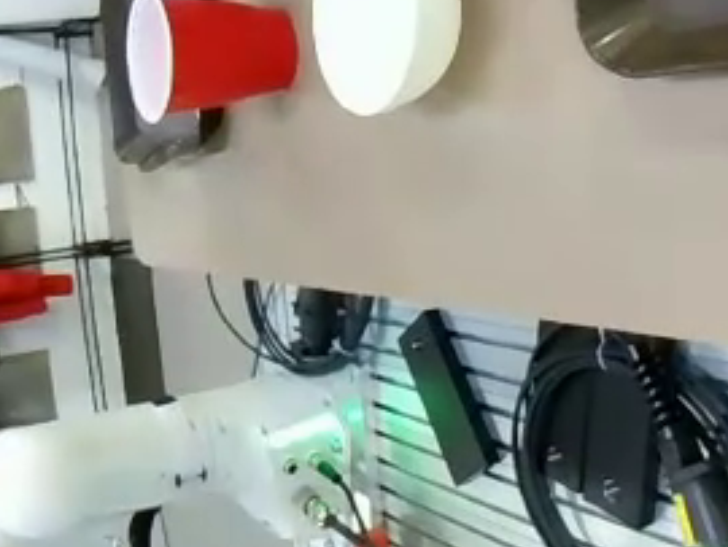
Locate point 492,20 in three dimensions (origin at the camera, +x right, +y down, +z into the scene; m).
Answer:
(0.069, -0.137, 0.515)

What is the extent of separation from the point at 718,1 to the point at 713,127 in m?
0.06

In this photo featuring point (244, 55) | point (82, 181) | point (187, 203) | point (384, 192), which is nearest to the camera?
point (384, 192)

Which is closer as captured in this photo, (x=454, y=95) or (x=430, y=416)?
(x=454, y=95)

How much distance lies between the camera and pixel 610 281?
467 millimetres

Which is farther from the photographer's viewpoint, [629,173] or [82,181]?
[82,181]

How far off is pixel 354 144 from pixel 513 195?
172mm

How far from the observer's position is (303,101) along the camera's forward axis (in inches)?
28.30

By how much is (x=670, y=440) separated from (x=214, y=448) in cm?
54.6

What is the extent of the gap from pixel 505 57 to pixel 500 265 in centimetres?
11.5

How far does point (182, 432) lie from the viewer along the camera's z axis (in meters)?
0.99

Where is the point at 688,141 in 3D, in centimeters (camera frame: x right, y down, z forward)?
(14.1, -5.8, 40.9)

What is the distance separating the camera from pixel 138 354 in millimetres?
4446

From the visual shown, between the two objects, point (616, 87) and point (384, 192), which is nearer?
point (616, 87)

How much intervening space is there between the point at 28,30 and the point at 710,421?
4.12 metres

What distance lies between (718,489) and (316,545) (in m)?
0.59

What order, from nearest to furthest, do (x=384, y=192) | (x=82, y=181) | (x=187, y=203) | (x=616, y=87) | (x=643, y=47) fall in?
1. (x=643, y=47)
2. (x=616, y=87)
3. (x=384, y=192)
4. (x=187, y=203)
5. (x=82, y=181)

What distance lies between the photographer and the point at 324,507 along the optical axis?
1.00m

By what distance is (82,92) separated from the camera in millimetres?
4267

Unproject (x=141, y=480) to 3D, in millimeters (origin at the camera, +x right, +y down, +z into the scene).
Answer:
(-225, 208, 955)

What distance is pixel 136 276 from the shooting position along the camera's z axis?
14.472ft

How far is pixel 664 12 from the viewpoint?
40.4cm

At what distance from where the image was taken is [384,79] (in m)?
0.53
